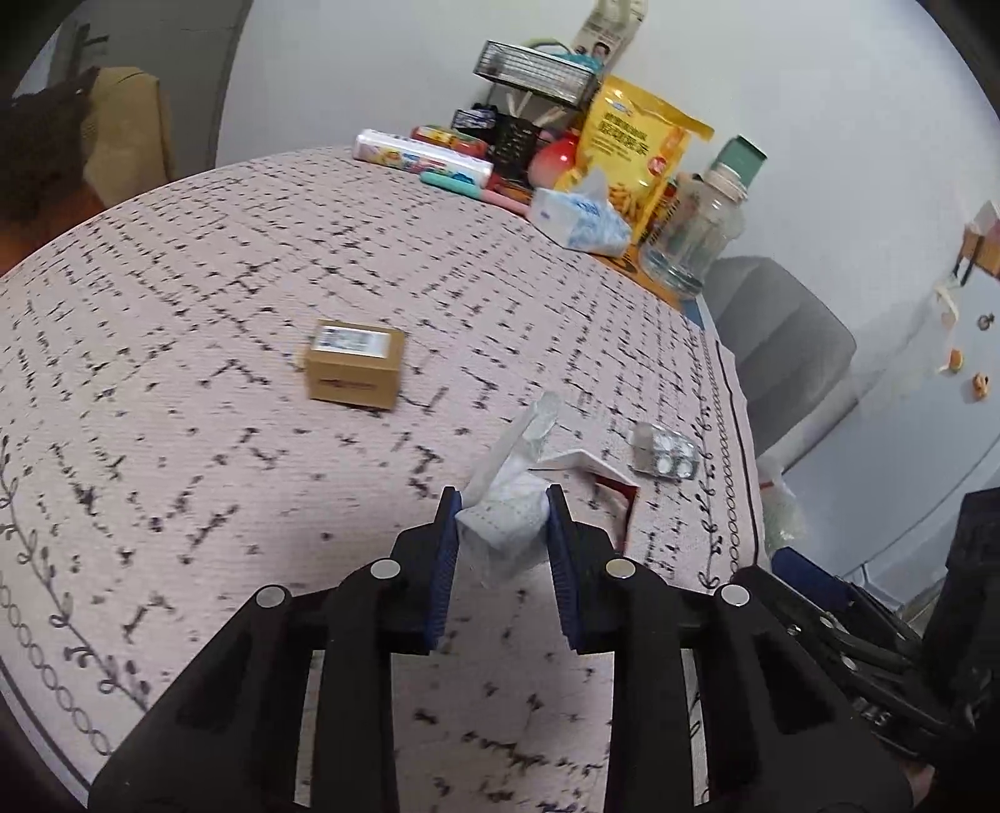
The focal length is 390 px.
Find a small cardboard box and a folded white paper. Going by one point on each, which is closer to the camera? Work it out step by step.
Small cardboard box: pixel (354, 366), depth ≈ 16.2 cm
Folded white paper: pixel (590, 465), depth ≈ 20.5 cm
Compare the depths: 16.2 < 20.5
Closer: small cardboard box
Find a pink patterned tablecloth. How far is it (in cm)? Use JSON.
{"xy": [219, 262], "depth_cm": 21.0}
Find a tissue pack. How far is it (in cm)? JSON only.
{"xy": [577, 219], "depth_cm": 43.5}
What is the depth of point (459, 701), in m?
0.108
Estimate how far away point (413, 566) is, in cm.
7.8
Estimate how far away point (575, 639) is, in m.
0.064
